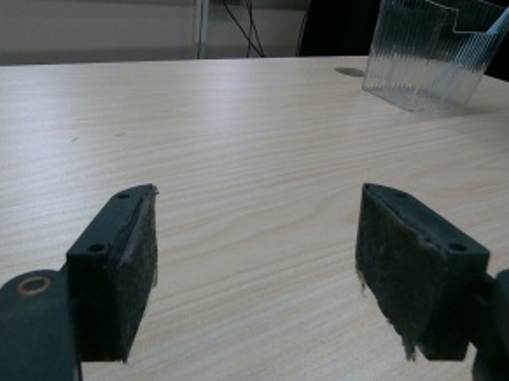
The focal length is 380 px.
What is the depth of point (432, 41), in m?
0.37
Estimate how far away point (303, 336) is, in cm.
15.5
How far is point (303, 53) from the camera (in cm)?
157.5
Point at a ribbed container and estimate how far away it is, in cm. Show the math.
Position in the image: (434, 44)
Edge pixels: (374, 38), (489, 64)
Span in pixels = sqrt((489 - 374)**2 + (64 - 38)**2) = 118 px
Real span ~ 12.2 cm
Depth = focal length * real span / span in pixels = 380 * 12.2 / 118 = 39.3 cm
